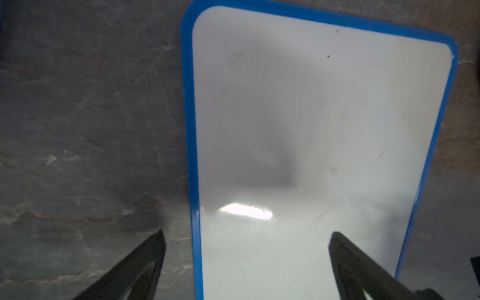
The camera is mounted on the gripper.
### Tell me the sideways offset of the whiteboard at pixel <317, 93> relative to the end effector. Use a full sentence.
The arm's lateral step to align the jaws with the whiteboard at pixel <317, 93> is 51 mm right.

### Should the gripper go up or down in the onboard camera view so it's aimed squarely at the whiteboard at pixel <317, 93>? Use a full sentence.
In the camera picture, the jaws need to travel toward the whiteboard at pixel <317, 93> by going up.

### I need the approach-axis distance from the fingertips to the whiteboard at pixel <317, 93>. Use a full sentence.
The axial distance from the jaws to the whiteboard at pixel <317, 93> is 55 mm.

